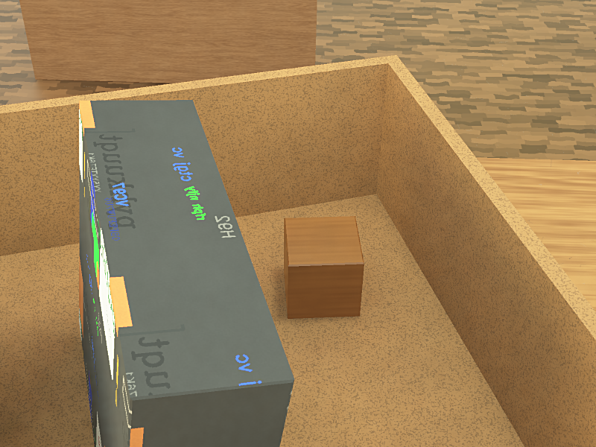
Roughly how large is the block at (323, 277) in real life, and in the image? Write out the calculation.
True size ~ 6.7 cm
Edge pixels: (322, 217), (325, 316)
Size in the image = sqrt((325 - 322)**2 + (316 - 217)**2) = 99 px
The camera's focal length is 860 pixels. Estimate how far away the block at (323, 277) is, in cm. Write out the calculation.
Distance = focal length * true size / size in the image = 860 * 6.7 / 99 = 58.2 cm
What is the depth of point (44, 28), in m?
2.35
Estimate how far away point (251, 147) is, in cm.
62.3
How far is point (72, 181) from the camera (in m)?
0.60
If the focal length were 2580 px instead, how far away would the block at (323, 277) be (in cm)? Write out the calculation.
Distance = focal length * true size / size in the image = 2580 * 6.7 / 99 = 174.6 cm
